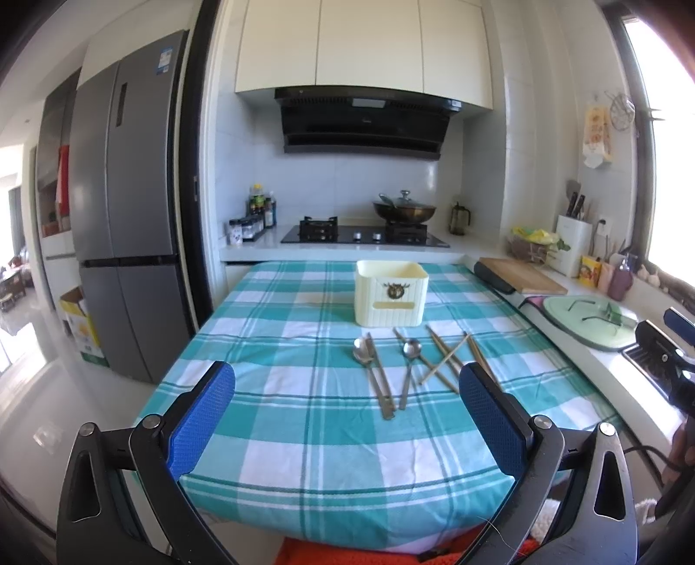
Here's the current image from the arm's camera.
Input: distance from the surface at [140, 216] to the surface at [251, 111]?
Output: around 81 centimeters
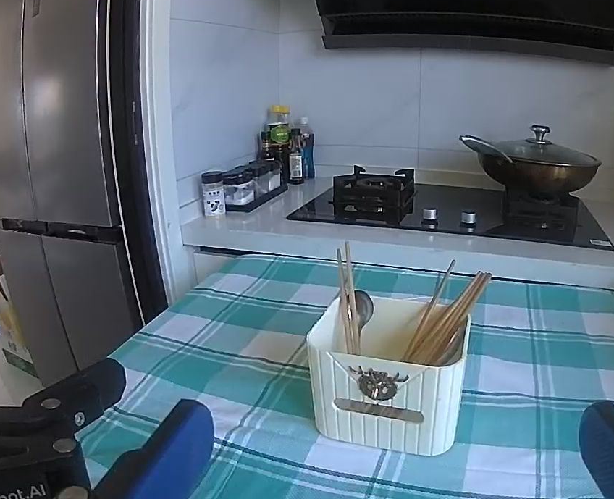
Input: distance from the surface at [409, 461] to the surface at [166, 184]?
Output: around 81 centimeters
